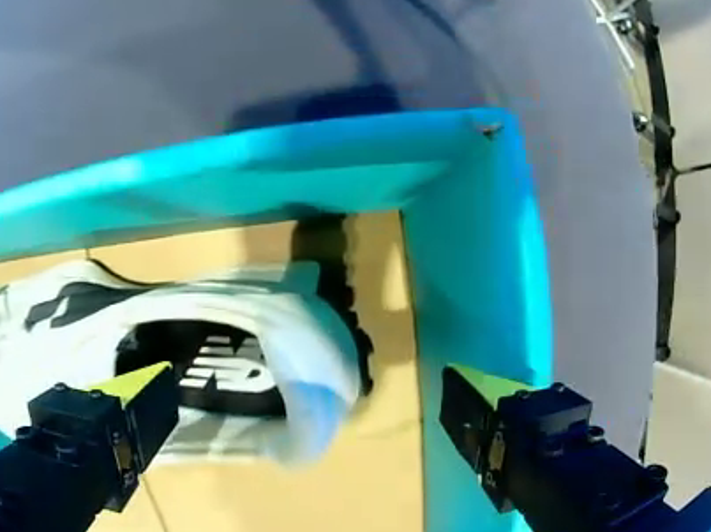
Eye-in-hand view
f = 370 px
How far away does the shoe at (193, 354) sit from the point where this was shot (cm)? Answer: Its depth is about 18.0 cm.
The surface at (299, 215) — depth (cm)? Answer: It's 20.3 cm away.
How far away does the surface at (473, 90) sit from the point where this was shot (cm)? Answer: Looks like 23.1 cm.
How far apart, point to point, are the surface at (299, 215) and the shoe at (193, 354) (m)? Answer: Just about 0.096 m.
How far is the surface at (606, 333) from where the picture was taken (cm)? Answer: It's 25.3 cm away.
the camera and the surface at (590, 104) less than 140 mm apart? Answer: no
